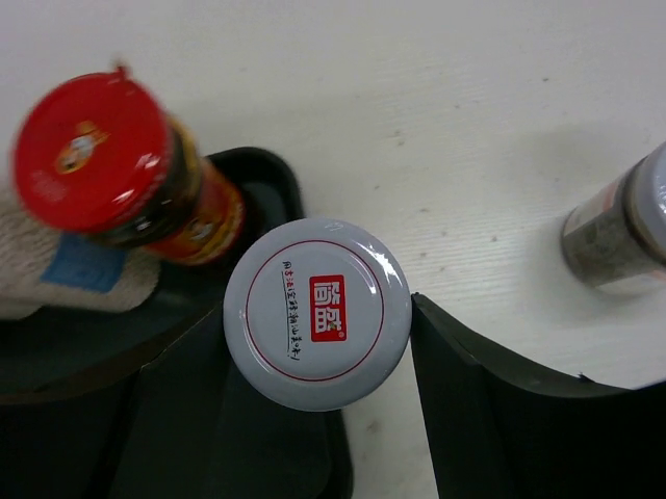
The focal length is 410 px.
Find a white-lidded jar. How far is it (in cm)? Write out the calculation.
Pixel: (317, 300)
Opposite edges: (317, 219), (317, 410)
Apparent size = 410 - 219 = 191 px
Physical size: about 5.9 cm
Distance = focal length * physical size / apparent size = 410 * 5.9 / 191 = 12.7 cm
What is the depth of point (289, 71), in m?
0.309
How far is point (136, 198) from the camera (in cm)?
15.4
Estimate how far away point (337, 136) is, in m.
0.291
